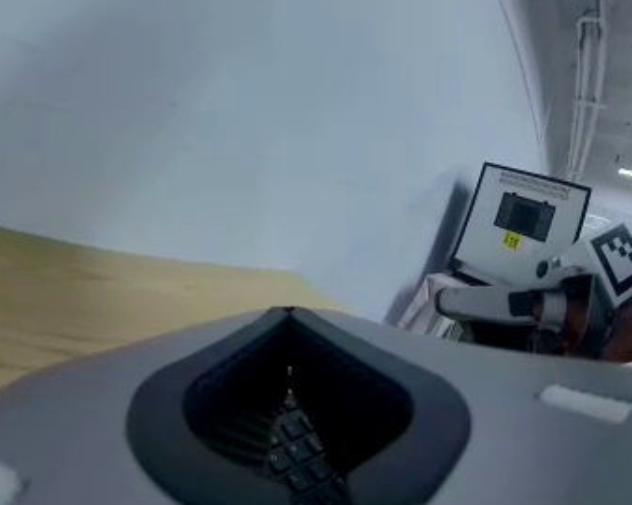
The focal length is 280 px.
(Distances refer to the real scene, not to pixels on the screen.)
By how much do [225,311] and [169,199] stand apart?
0.645 feet

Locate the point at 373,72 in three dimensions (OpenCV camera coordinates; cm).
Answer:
(13.8, -39.3, 53.9)

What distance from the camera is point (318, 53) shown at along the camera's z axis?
0.440 metres

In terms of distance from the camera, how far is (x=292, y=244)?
0.639 metres

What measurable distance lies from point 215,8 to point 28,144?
333mm

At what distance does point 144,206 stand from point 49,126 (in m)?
0.183

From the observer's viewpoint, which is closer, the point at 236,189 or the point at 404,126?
the point at 236,189

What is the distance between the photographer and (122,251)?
0.397 m

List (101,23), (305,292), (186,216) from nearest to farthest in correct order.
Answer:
(101,23), (186,216), (305,292)

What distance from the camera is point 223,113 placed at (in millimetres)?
395

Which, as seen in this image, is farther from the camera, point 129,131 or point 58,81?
point 129,131

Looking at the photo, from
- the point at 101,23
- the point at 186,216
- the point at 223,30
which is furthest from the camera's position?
the point at 186,216

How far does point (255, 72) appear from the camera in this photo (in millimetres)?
390

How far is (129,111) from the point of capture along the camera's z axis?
30.4 centimetres

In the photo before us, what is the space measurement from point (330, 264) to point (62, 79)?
68.4 centimetres

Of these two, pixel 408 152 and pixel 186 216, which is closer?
pixel 186 216

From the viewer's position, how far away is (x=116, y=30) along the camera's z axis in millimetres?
235

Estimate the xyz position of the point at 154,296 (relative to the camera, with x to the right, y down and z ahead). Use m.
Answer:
(-0.212, 0.068, 0.351)

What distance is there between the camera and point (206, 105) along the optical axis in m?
0.372

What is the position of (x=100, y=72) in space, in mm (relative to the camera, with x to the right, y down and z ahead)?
(-282, -219, 251)

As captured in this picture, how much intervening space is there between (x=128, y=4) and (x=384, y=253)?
0.880 metres

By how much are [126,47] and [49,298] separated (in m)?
0.327

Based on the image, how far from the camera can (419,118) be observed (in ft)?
2.347
